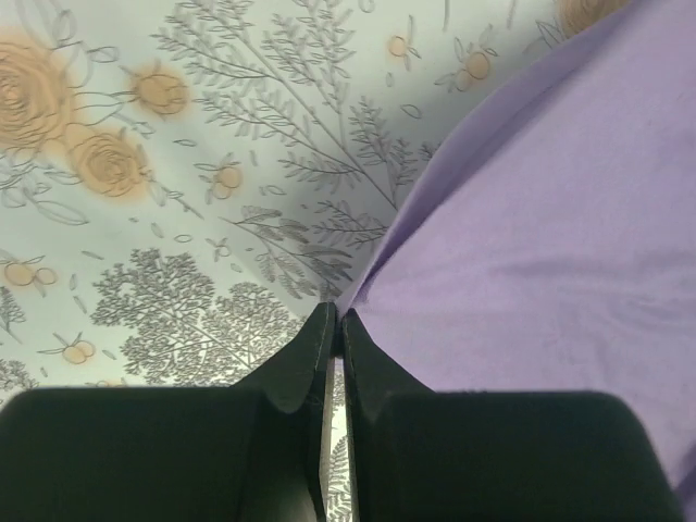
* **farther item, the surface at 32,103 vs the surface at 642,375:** The surface at 642,375
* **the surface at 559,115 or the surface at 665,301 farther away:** The surface at 665,301
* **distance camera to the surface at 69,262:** 19.6 cm
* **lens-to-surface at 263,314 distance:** 22.9 cm
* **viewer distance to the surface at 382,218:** 22.3 cm
